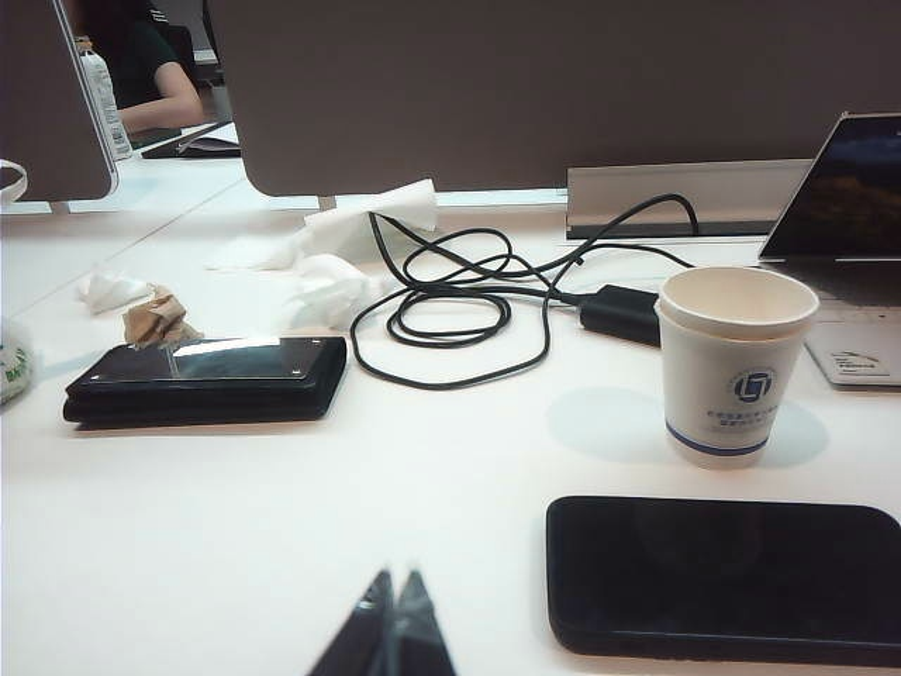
What's the depth of the black phone near (202, 380) in this frame? Give it in cm. Round it. Number only.
=> 42
What's the distance from my viewpoint to the laptop near (834, 238)? Give it in cm. Round it. Number only.
=> 54
I need the length of the cup. Give it in cm. Round it. Number only.
=> 10
From end to end, how long is the black phone near (202, 380)? Give it in cm. Round it. Number only.
=> 18
